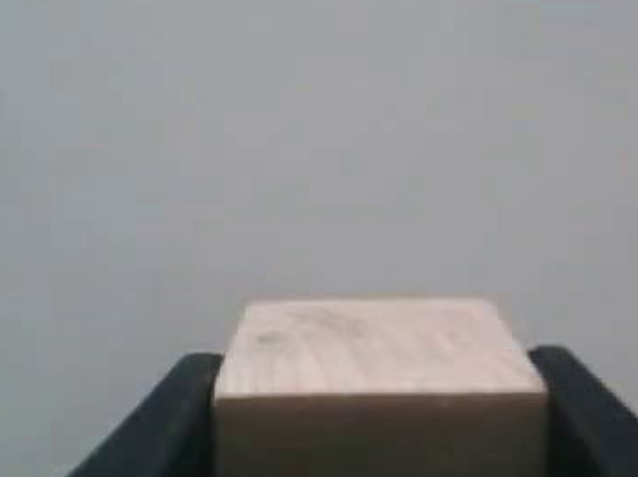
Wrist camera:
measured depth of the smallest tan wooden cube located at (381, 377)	10.5 cm
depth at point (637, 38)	43.6 cm
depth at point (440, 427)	9.7 cm
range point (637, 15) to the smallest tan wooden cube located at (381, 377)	38.4 cm
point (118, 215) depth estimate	38.8 cm
